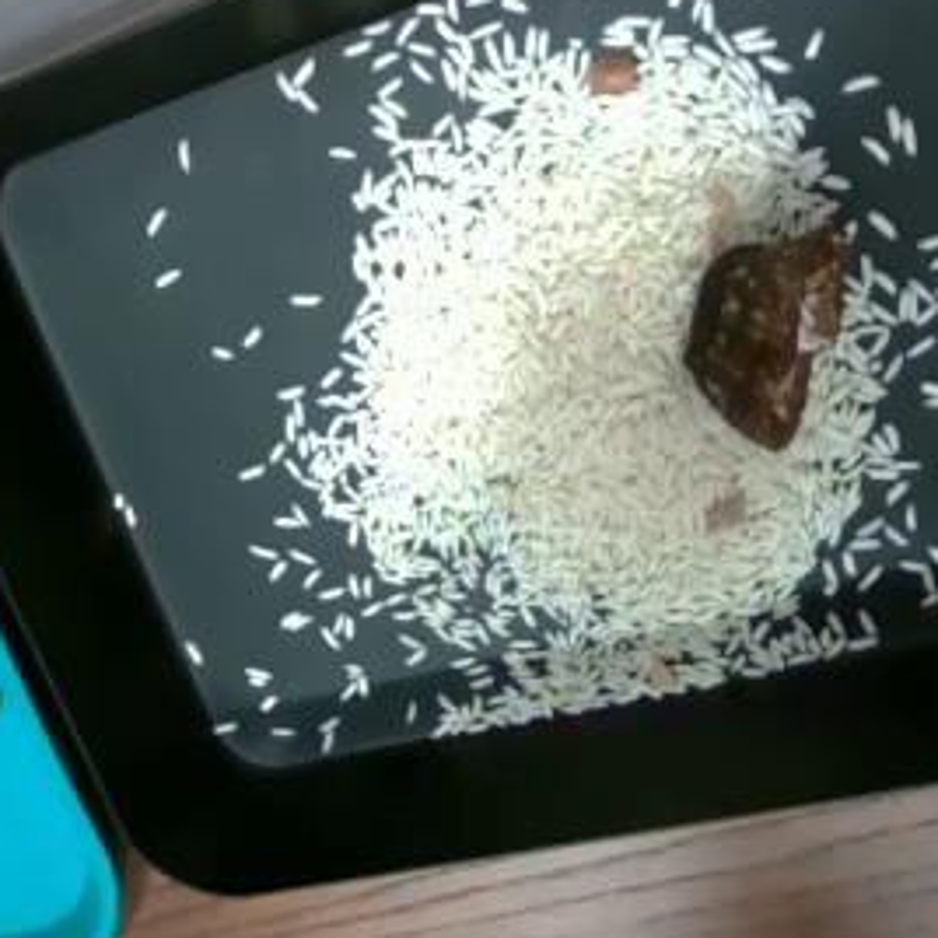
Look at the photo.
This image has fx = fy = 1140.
Looking at this photo, what's the depth of the brown scrap at x=775, y=285? [inches] Say it as you would aloud.
nine inches
Please work out how wide the brown scrap at x=775, y=285 is. [inches] Say it as you would aloud.
one inch
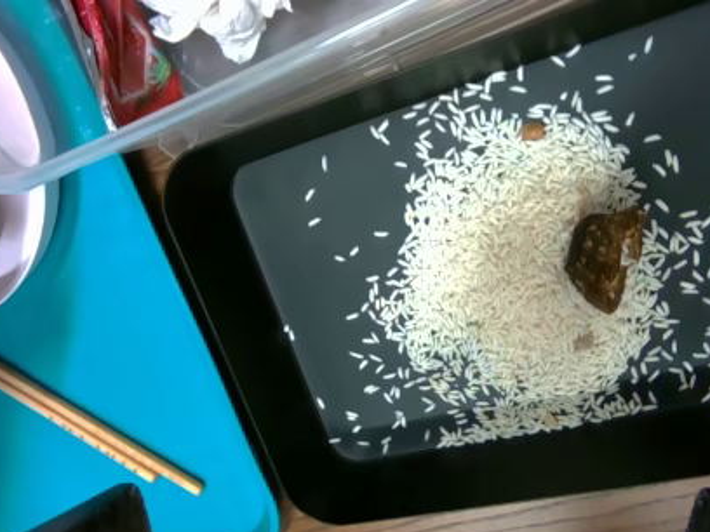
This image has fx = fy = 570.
Looking at this photo, what's the depth of the brown scrap at x=606, y=240? [inches] Say it as you would aloud.
nine inches
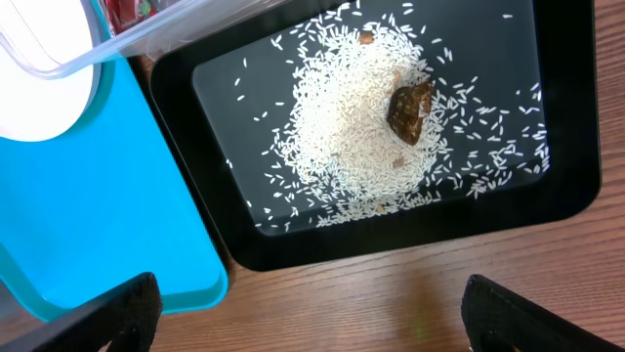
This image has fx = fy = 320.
Looking at this photo, what's the depth of the brown scrap at x=411, y=99? [inches] Say it as you would aloud.
eight inches
